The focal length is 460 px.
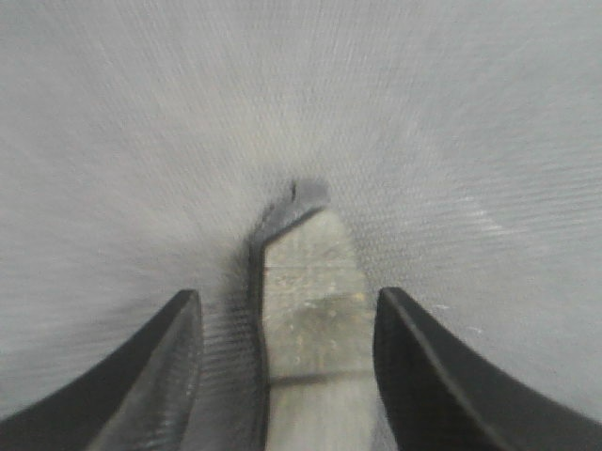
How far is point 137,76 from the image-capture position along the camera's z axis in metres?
0.142

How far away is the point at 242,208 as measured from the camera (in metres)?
0.151

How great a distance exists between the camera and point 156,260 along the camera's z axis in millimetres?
146

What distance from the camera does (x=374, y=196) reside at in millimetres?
161

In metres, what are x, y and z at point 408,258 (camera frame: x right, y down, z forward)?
(0.043, 0.019, 0.165)

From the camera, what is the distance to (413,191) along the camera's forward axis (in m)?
0.164

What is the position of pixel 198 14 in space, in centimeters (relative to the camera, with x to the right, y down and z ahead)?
(-2.8, -5.9, 14.5)

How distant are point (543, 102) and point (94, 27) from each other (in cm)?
15.6

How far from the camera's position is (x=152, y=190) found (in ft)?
0.476

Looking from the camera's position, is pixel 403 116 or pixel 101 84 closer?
pixel 101 84

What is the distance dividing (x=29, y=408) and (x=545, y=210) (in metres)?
0.173

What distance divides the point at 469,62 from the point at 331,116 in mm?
55

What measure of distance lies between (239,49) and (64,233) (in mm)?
78

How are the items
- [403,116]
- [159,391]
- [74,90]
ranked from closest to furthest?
1. [159,391]
2. [74,90]
3. [403,116]

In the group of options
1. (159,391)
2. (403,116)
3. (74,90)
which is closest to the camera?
(159,391)

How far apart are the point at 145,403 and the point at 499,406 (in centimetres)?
5.4

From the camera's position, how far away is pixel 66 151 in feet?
0.458

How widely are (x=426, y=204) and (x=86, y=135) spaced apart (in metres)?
0.114

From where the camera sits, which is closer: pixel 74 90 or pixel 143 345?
pixel 143 345

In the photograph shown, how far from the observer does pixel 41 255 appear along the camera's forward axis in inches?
5.52

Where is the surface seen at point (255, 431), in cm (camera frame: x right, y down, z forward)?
(-1.1, 7.4, 15.3)

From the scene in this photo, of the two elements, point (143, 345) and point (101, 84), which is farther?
point (101, 84)

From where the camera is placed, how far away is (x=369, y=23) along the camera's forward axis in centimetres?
15.6
